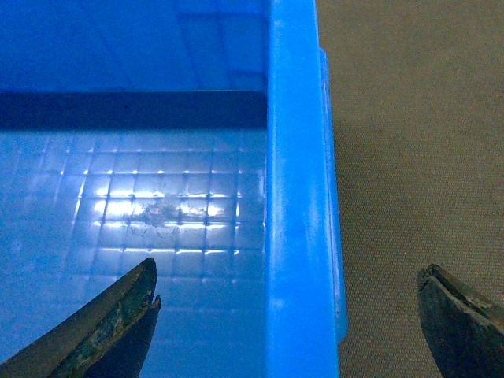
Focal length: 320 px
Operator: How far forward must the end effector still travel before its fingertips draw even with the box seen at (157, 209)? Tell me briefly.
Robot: Still 13.4 cm.
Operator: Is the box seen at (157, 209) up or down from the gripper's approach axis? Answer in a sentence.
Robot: Go down.
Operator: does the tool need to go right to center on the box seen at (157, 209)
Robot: Nope.
